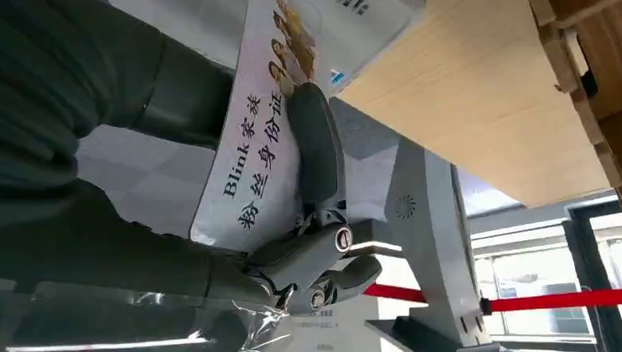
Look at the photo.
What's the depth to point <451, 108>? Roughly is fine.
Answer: About 0.27 meters
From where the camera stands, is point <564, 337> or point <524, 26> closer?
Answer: Point <524, 26>
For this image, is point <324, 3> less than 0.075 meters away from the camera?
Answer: No
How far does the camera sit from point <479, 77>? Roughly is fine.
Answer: About 0.24 meters
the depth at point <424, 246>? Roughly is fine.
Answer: About 1.21 meters
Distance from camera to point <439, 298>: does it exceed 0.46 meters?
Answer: Yes
